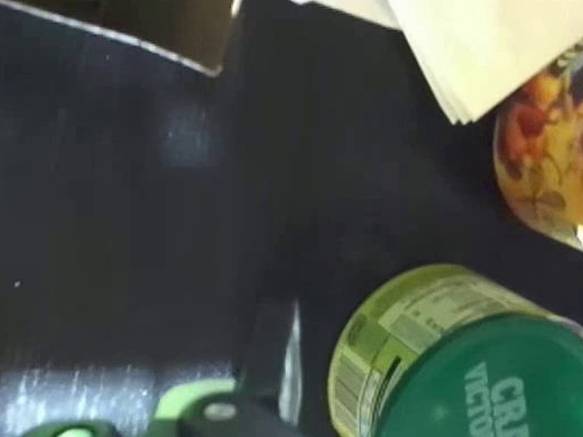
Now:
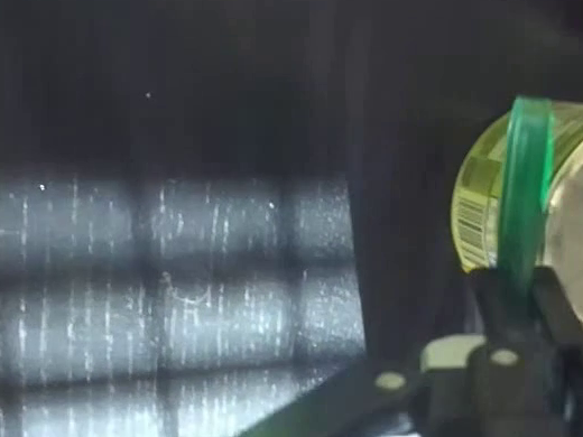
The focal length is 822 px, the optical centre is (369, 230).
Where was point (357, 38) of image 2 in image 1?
[252, 225]
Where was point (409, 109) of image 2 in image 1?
[301, 294]
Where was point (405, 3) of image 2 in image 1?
[306, 191]
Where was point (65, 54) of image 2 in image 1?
out of view
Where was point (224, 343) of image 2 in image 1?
out of view
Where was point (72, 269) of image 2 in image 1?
out of view
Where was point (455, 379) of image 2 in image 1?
on the gripper
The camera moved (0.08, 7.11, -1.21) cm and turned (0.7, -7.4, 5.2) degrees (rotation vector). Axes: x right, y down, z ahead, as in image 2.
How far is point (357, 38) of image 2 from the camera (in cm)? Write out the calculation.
Same point in image 1: (252, 225)
Lens distortion: small
Corrected for the turn = (252, 225) rotated by (-0.7, 7.4, -5.2) degrees = (359, 241)
Parallax in y = 241 − 38 = 203 px
Pixels from centre = 241 − 230 = 11 px
Depth = (focal length × move down − pixels from centre × move ahead) / parallax = (822 × 7.11 − 11 × (-1.21)) / 203 = (5844.42 − (-13.31)) / 203 = 5857.73 / 203 = 28.9 cm
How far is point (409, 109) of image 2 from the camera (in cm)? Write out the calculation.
Same point in image 1: (301, 294)
Lens distortion: small
Corrected for the turn = (301, 294) rotated by (-0.7, 7.4, -5.2) degrees = (414, 305)
Parallax in y = 305 − 109 = 196 px
Pixels from centre = 305 − 230 = 75 px
Depth = (focal length × move down − pixels from centre × move ahead) / parallax = (822 × 7.11 − 75 × (-1.21)) / 196 = (5844.42 − (-90.75)) / 196 = 5935.17 / 196 = 30.3 cm
